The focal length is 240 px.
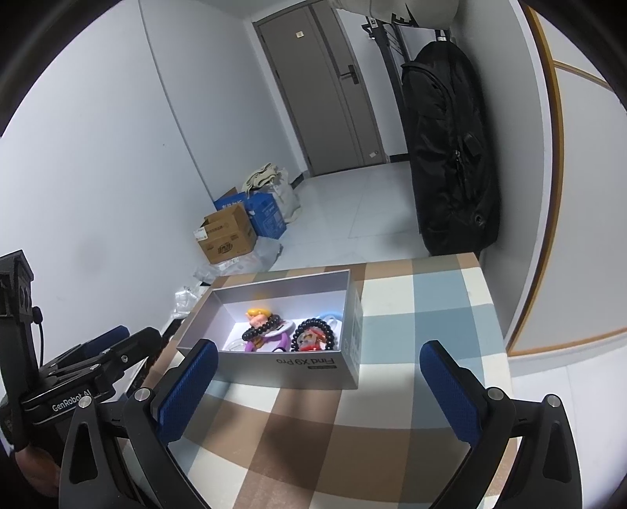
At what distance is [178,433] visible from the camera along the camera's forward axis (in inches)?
2.31

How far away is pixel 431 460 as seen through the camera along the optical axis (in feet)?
0.402

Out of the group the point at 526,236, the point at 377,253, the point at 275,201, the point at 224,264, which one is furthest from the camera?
the point at 275,201

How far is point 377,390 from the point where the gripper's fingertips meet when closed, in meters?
0.103

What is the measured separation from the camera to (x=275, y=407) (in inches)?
8.01

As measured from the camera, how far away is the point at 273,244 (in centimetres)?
129.9

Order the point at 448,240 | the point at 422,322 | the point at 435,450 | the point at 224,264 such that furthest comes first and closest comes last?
the point at 224,264 → the point at 448,240 → the point at 422,322 → the point at 435,450

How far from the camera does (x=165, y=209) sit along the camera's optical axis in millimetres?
1014

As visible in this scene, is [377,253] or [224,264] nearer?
[377,253]

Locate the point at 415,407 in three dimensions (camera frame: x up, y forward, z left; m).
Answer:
(-0.110, 0.164, -0.078)

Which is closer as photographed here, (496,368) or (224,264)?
(496,368)

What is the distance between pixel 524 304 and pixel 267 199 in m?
1.376

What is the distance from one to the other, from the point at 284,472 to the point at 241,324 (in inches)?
8.17

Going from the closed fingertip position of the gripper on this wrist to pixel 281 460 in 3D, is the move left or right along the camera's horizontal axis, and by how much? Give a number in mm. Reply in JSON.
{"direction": "left", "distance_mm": 34}

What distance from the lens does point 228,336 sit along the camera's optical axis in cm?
30.1

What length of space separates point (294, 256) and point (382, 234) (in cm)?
47.7

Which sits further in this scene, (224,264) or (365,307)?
(224,264)

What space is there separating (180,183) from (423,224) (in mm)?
1224

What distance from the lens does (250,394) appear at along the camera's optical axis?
0.222 m

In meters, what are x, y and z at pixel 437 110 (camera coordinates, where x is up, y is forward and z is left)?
(0.251, 0.280, -0.181)

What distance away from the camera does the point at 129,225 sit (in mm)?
828

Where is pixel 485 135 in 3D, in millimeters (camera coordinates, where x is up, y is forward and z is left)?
(231, 287, -278)

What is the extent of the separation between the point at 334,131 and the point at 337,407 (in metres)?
2.521

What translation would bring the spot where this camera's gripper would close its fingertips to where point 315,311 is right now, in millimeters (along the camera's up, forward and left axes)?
(-9, 149, 7)

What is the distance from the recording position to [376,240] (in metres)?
1.177

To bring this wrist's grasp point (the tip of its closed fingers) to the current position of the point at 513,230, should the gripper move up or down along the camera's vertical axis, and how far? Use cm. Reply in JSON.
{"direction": "up", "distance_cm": 10.8}

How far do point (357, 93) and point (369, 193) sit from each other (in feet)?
3.745
